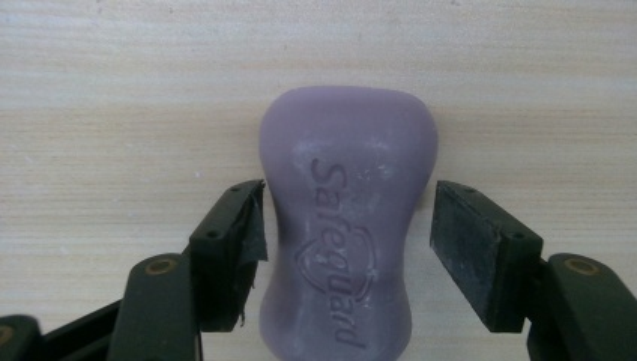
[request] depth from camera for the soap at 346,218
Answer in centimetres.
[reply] 7.7
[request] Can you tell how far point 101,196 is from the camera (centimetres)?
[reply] 11.8
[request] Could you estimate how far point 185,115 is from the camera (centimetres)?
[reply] 11.0
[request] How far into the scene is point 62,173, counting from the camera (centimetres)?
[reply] 11.5
